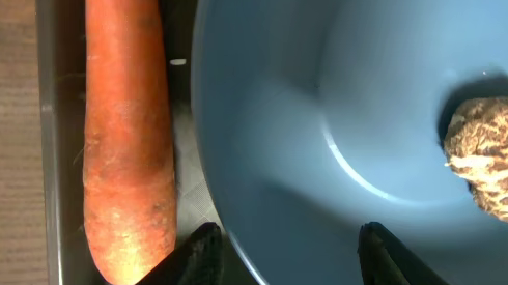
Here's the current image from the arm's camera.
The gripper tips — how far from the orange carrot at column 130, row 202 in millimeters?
52 mm
